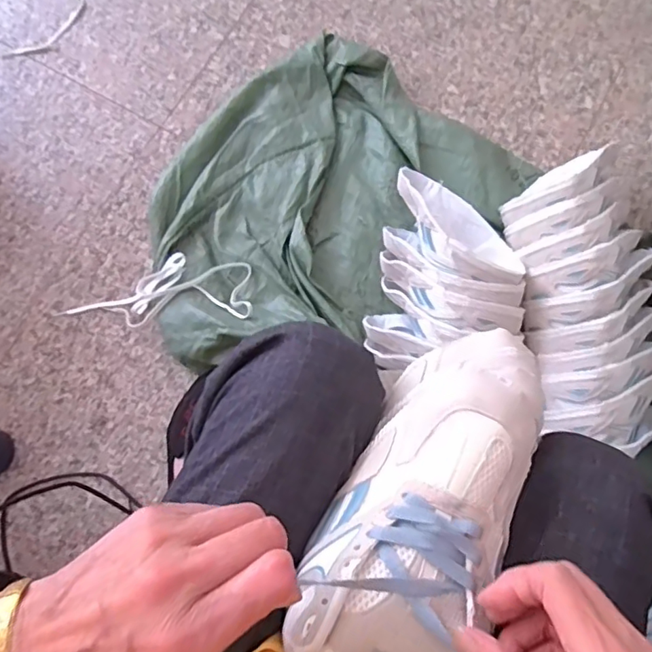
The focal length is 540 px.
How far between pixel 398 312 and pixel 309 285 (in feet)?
0.458

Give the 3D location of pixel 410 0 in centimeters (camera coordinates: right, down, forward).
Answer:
(14.9, -57.2, 95.1)

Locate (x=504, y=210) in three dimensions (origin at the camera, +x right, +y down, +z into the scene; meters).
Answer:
(0.259, -0.167, 0.775)

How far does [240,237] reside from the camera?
834 millimetres

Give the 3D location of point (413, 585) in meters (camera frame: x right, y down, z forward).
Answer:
(0.049, 0.143, 0.297)

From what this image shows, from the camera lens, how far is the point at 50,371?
800 mm

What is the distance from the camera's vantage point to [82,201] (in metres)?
0.860

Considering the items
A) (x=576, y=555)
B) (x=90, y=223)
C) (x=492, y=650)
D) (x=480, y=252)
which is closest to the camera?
(x=492, y=650)

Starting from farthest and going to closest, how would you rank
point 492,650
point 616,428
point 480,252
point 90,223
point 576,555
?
point 90,223 → point 480,252 → point 616,428 → point 576,555 → point 492,650

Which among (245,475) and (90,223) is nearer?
(245,475)

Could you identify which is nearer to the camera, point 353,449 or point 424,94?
point 353,449

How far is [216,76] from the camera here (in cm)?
91.8

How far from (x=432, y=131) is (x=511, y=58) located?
22.3 centimetres

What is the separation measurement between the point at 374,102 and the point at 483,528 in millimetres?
731

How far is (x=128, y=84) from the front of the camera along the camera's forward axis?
919 millimetres

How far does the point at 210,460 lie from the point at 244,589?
13.7 centimetres

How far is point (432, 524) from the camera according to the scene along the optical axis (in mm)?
307

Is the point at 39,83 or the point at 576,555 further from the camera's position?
the point at 39,83

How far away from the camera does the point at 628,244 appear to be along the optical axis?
757mm

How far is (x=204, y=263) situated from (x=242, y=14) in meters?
0.468

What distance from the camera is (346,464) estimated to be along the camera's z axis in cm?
36.2

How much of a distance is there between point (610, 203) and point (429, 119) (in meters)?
0.302

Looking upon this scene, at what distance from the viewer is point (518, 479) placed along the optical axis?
0.333 meters
